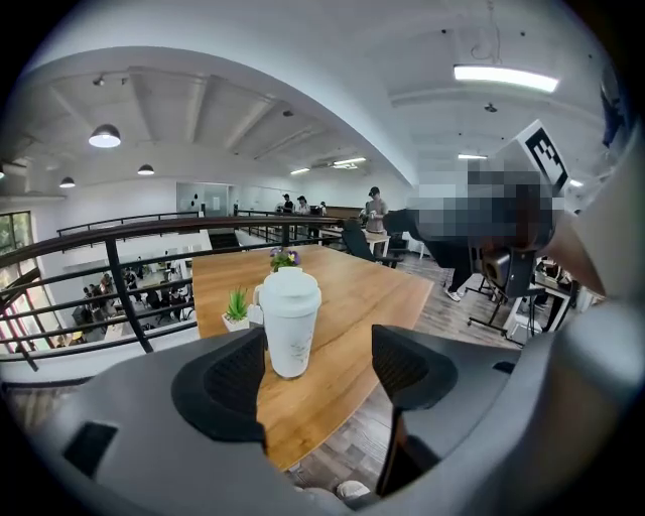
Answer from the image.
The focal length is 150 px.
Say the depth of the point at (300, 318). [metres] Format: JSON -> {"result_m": 0.18}
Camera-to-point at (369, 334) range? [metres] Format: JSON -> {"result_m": 0.36}
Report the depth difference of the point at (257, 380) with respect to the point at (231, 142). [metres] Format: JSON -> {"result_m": -3.48}
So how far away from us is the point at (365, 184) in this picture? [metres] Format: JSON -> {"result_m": 4.99}
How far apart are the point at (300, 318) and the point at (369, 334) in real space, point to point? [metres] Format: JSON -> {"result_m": 0.27}
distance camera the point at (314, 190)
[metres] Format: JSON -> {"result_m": 5.71}
